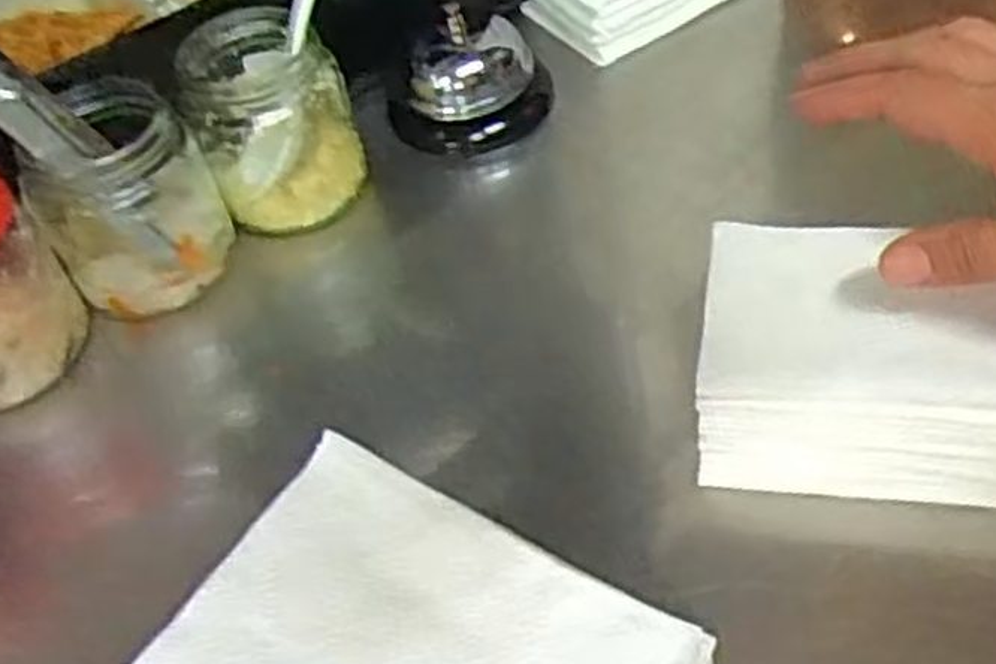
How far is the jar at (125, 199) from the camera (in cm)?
47.1
